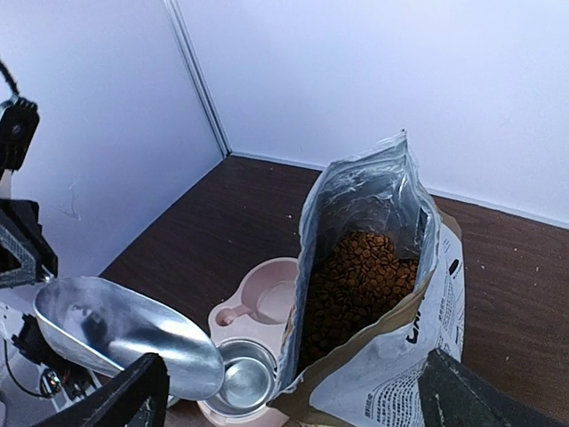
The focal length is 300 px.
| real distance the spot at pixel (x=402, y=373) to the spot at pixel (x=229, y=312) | 338 mm |
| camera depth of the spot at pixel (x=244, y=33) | 657 mm |
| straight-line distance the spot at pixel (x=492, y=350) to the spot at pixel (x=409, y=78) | 500 mm |
